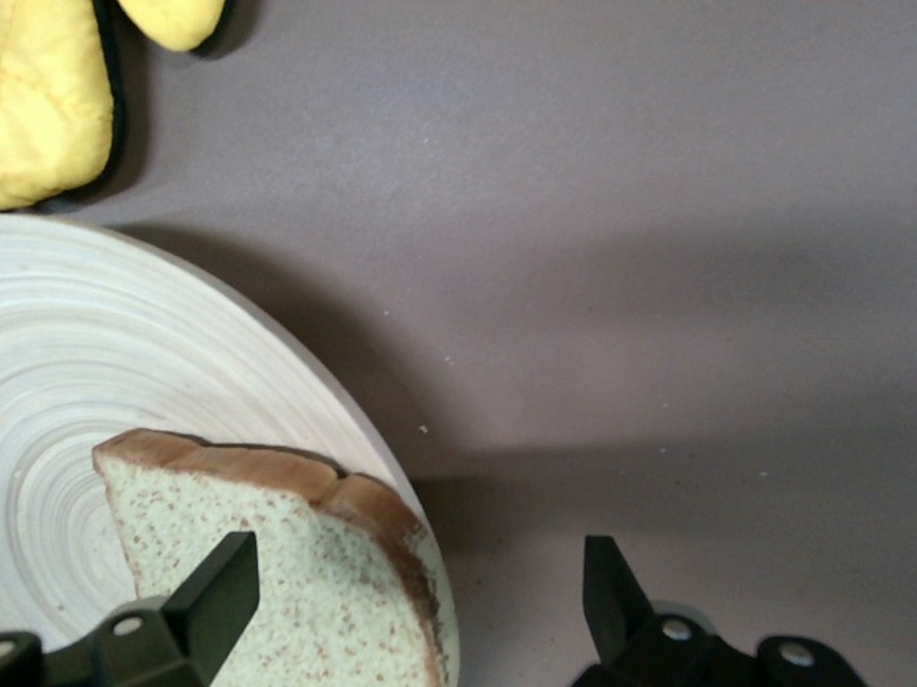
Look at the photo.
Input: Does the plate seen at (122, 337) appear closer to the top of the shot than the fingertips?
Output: Yes.
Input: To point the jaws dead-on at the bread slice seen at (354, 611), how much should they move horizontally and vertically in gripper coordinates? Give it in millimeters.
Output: Left 24 millimeters, down 28 millimeters.
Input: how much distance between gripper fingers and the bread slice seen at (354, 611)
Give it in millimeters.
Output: Roughly 39 millimeters.
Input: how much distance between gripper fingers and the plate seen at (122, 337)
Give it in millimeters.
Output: Roughly 134 millimeters.
